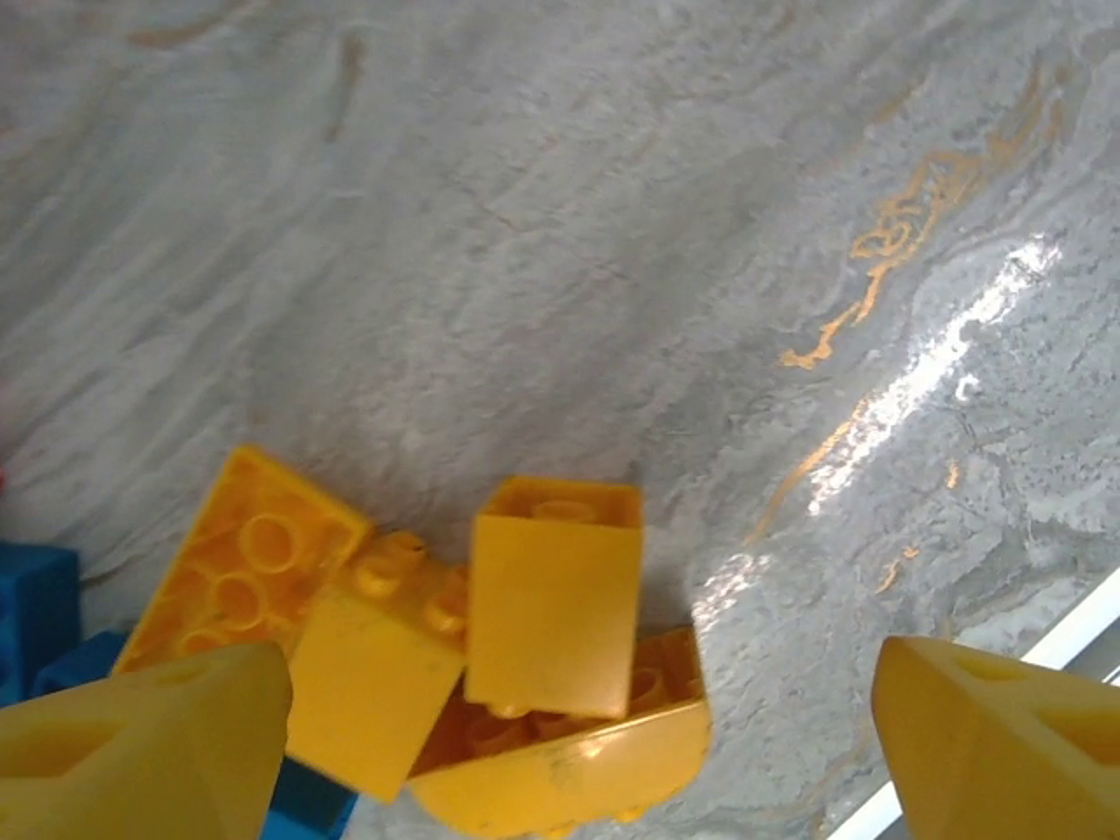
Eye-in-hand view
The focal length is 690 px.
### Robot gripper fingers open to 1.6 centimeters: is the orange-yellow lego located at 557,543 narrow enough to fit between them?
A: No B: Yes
A

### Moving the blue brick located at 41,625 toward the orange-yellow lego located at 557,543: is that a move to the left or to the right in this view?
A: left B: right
B

